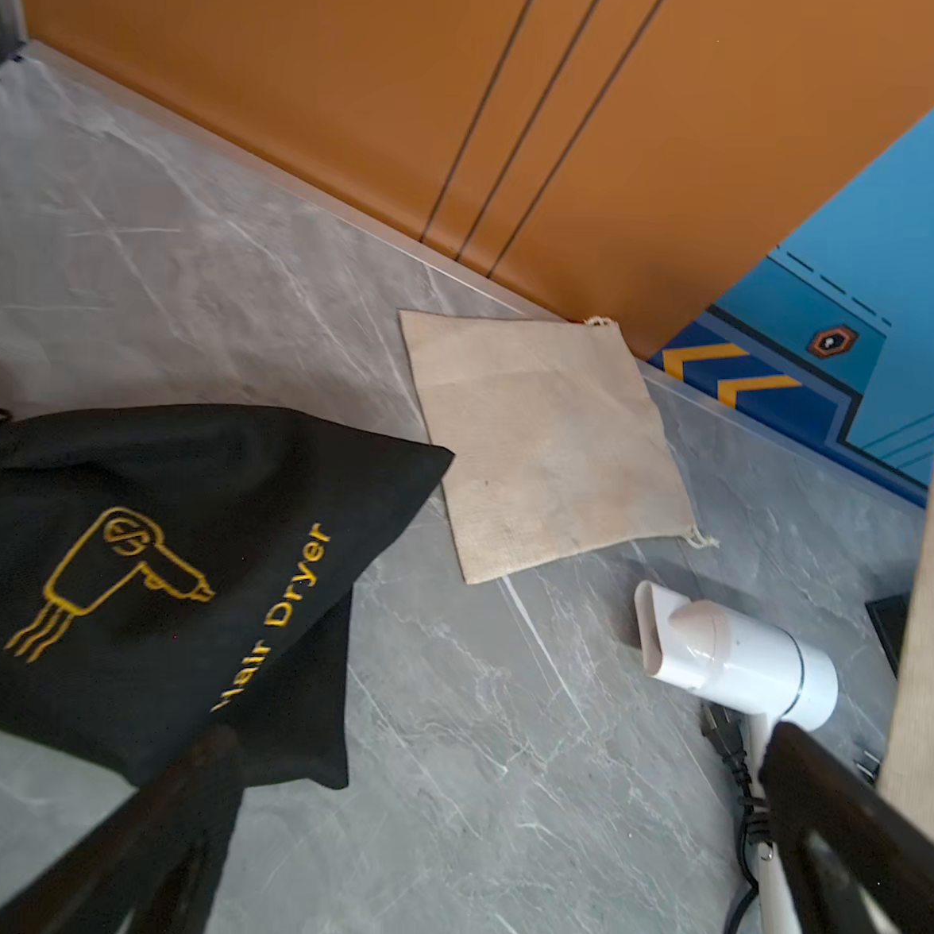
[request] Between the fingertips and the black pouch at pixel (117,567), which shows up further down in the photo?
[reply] the fingertips
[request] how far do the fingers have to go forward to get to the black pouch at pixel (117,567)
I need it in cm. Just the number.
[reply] 12.1
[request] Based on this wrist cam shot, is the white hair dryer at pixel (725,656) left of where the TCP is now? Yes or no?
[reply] no
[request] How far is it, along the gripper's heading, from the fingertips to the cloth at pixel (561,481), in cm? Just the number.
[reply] 32.2
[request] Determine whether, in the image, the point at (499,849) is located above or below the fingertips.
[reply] below
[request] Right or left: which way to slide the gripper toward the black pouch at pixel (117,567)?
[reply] left
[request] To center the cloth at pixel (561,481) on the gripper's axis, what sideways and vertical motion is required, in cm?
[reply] right 4.6 and down 13.3
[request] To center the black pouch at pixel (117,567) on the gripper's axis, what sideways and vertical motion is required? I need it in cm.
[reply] left 16.6 and down 5.7
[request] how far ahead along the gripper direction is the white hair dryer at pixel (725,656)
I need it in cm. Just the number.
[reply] 21.0
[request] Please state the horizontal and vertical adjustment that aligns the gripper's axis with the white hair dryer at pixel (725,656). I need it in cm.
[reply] right 15.4 and down 20.1
